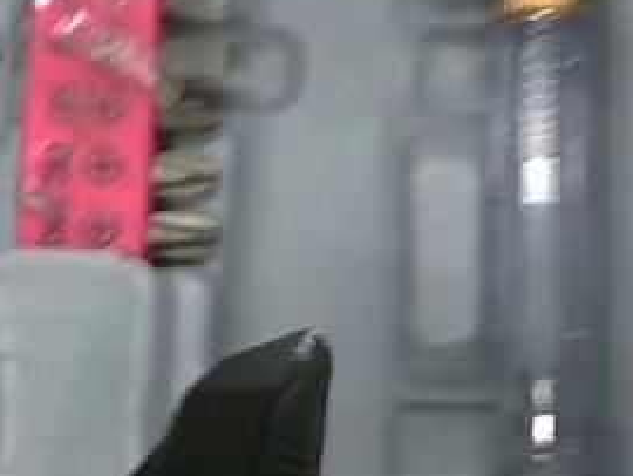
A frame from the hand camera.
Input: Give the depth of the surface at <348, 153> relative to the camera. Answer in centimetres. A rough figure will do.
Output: 13 centimetres
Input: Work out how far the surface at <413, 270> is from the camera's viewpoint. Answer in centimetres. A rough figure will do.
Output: 13 centimetres
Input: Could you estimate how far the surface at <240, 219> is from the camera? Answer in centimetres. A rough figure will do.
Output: 13 centimetres
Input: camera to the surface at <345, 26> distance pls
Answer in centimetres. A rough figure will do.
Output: 13 centimetres
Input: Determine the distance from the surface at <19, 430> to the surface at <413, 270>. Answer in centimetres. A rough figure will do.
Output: 5 centimetres
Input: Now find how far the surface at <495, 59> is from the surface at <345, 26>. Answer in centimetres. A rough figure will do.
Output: 2 centimetres
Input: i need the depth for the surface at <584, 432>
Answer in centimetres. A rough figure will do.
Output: 12 centimetres
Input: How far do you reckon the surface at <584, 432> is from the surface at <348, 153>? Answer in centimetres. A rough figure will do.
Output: 5 centimetres
